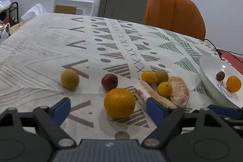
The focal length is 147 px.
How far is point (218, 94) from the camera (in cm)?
20.5
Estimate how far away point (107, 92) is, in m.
0.211
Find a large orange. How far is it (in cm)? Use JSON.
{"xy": [119, 102], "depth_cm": 16.1}
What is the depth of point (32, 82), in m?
0.190
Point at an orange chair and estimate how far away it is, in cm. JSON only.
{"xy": [173, 12], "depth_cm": 77.5}
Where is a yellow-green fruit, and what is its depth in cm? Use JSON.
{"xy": [70, 79], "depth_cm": 19.3}
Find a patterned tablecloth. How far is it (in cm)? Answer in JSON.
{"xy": [41, 55], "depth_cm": 24.2}
